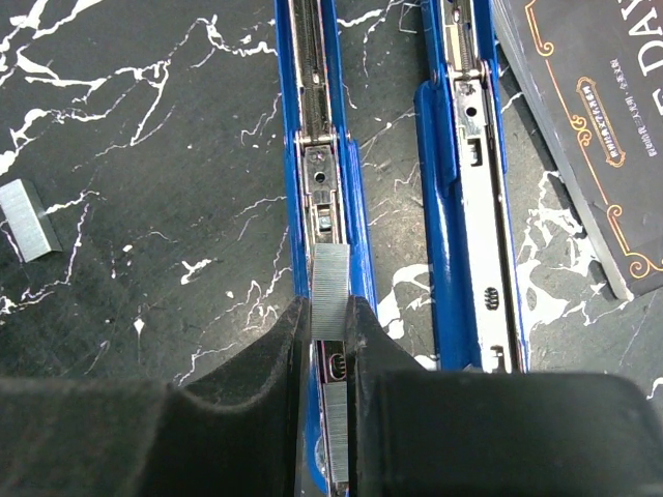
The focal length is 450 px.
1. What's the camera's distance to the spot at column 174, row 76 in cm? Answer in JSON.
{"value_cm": 20.4}
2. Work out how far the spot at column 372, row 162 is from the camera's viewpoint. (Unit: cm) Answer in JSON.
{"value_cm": 19.5}
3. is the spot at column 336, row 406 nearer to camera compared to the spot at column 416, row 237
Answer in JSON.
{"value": true}
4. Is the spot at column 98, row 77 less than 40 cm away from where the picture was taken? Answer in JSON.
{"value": true}
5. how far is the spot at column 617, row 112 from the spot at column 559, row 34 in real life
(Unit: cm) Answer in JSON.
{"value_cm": 4.0}
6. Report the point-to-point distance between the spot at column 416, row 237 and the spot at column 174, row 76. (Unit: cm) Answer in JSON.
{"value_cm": 13.0}
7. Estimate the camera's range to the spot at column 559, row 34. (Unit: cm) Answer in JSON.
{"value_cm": 17.7}
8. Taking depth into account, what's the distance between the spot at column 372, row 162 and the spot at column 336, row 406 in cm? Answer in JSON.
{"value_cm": 10.2}
